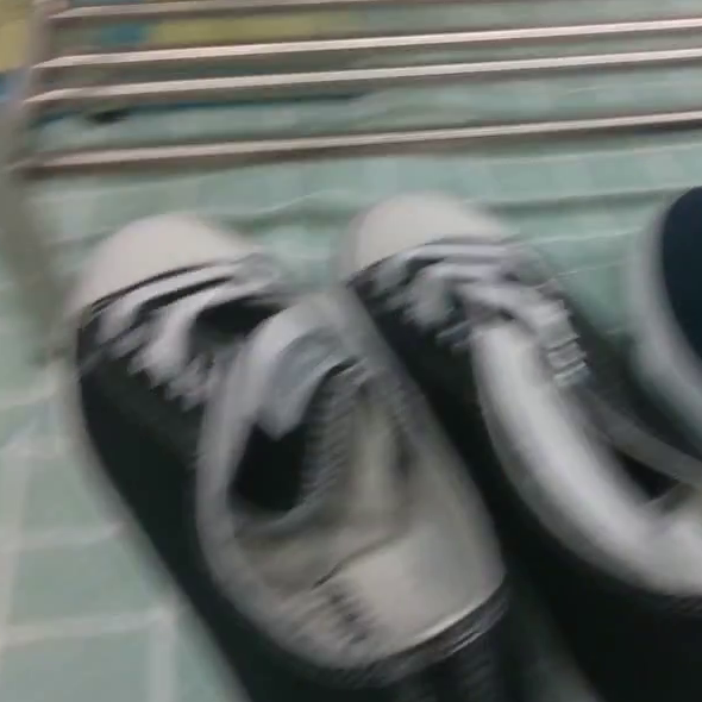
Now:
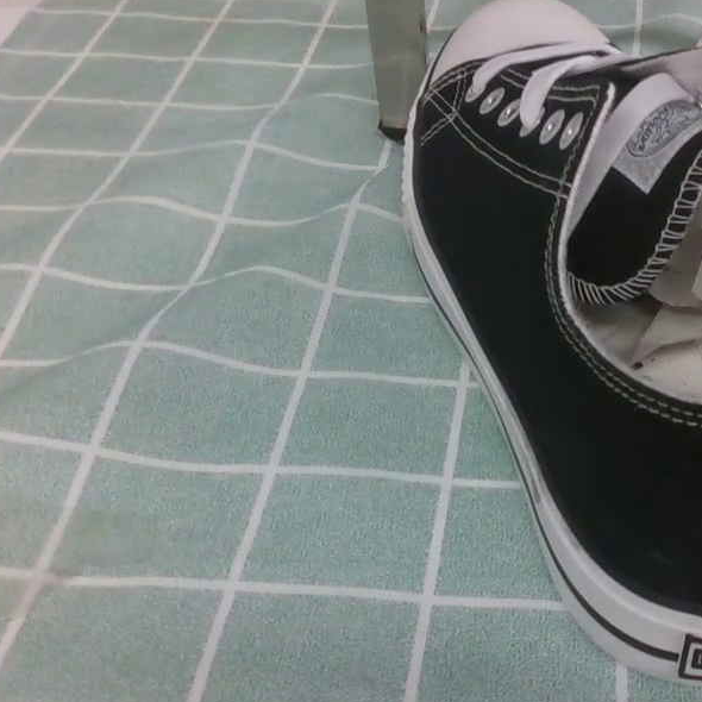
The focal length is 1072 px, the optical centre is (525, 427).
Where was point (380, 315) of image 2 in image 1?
[67, 560]
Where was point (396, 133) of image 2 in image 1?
[58, 354]
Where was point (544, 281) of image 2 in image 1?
[211, 535]
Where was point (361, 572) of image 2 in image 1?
out of view
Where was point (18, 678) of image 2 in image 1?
out of view
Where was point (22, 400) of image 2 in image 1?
out of view
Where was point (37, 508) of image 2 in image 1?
out of view
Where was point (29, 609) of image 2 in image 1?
out of view
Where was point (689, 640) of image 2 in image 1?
out of view
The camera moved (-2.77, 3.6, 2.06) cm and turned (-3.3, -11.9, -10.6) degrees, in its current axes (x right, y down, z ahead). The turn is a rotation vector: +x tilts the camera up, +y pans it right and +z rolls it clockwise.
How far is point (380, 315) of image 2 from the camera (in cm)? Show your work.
Match in image 1: (67, 560)
Lens distortion: small
Corrected for the turn = (67, 560) rotated by (3.3, 11.9, 10.6) degrees = (302, 430)
Shift in y = 430 − 315 = 115 px
Pixels from centre = 430 − 427 = 3 px
Depth = (focal length × move down − pixels from centre × move ahead) / shift = (1072 × 3.6 − 3 × 2.06) / 115 = (3859.2 − 6.18) / 115 = 3853.02 / 115 = 33.5 cm
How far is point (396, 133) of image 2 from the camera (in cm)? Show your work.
Match in image 1: (58, 354)
Lens distortion: small
Corrected for the turn = (58, 354) rotated by (3.3, 11.9, 10.6) degrees = (326, 238)
Shift in y = 238 − 133 = 105 px
Pixels from centre = 238 − 427 = -189 px
Depth = (focal length × move down − pixels from centre × move ahead) / shift = (1072 × 3.6 − (-189) × 2.06) / 105 = (3859.2 − (-389.34)) / 105 = 4248.54 / 105 = 40.5 cm
